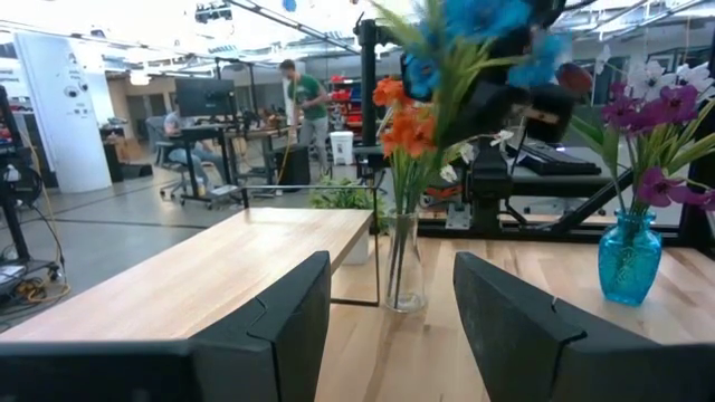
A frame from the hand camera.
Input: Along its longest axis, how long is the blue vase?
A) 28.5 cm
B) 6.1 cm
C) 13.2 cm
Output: C) 13.2 cm
